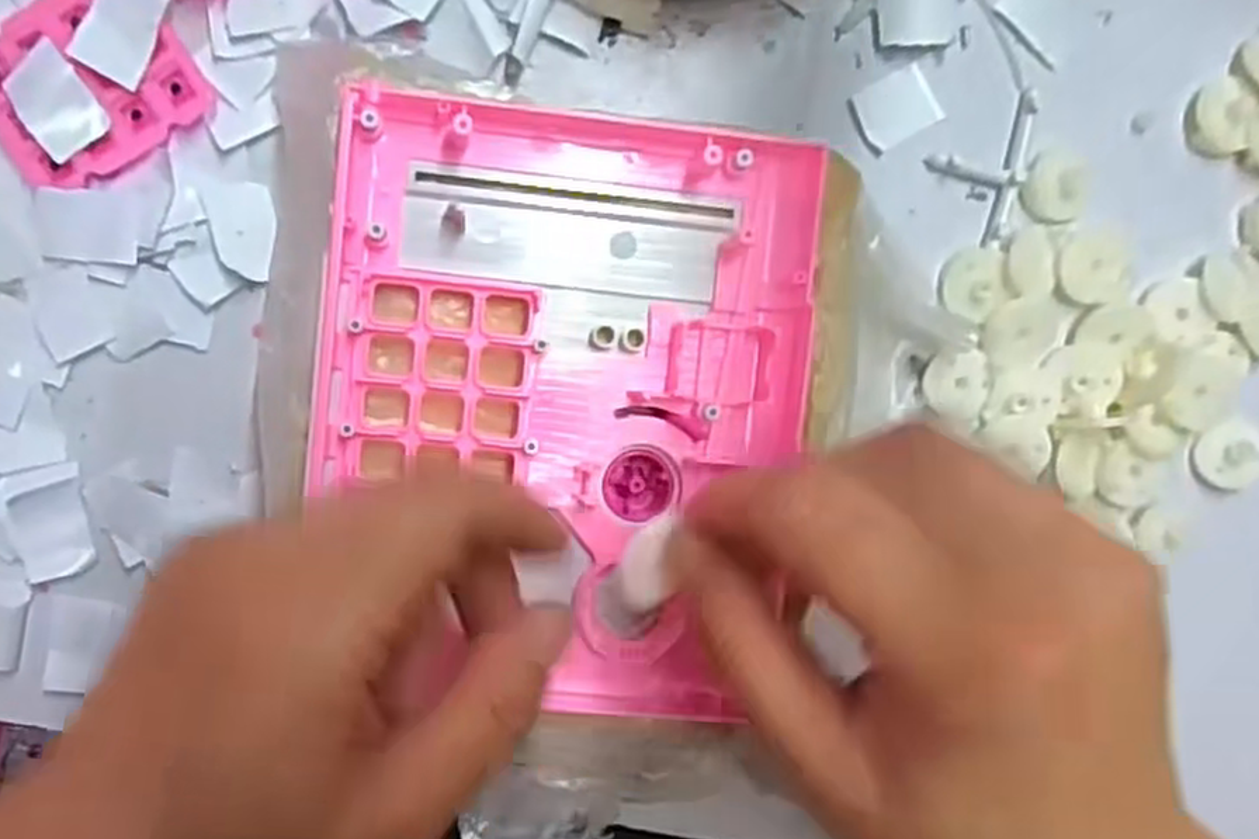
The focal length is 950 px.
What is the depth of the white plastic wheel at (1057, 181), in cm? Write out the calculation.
Edge pixels: (1053, 149), (1053, 224)
Actual size ≈ 2.4 cm
Apparent size = 224 − 149 = 75 px
Distance from the camera = focal length × actual size / apparent size = 950 × 2.4 / 75 = 30.4 cm
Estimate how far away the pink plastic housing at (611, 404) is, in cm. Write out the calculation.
Edge pixels: (612, 118), (551, 711)
Actual size ≈ 16.6 cm
Apparent size = √((612 − 551)² + (711 − 118)²) = 596 px
Distance from the camera = focal length × actual size / apparent size = 950 × 16.6 / 596 = 26.5 cm
